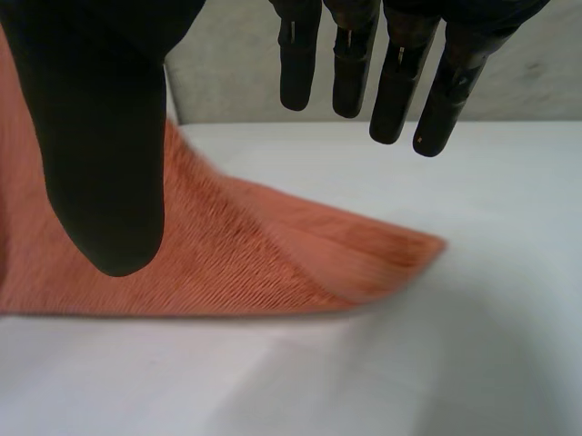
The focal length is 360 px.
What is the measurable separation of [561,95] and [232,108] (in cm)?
62.8

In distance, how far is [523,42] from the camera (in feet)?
1.649

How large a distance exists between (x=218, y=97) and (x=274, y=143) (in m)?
0.321

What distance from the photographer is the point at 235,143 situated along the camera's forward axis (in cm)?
65.8

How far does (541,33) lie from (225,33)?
0.578 m

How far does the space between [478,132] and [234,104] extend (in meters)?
0.533

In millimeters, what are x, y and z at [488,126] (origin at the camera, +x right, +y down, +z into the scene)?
(306, -135, 541)

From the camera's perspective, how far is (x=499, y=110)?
0.552m

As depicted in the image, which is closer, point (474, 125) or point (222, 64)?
point (474, 125)

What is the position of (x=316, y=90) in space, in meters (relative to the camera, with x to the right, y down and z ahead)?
(0.056, -0.247, 0.708)

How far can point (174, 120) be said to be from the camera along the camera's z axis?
936 mm

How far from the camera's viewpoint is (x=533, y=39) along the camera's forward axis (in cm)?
49.5

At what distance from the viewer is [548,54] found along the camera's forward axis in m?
0.493

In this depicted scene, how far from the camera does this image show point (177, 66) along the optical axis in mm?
886

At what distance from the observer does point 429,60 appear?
57.5cm

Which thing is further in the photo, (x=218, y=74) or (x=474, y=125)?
(x=218, y=74)

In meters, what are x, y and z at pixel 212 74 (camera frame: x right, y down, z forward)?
(-0.177, -0.329, 0.837)

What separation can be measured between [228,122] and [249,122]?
0.067 metres

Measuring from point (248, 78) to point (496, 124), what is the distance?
497 millimetres

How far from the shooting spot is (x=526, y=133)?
1.591 feet
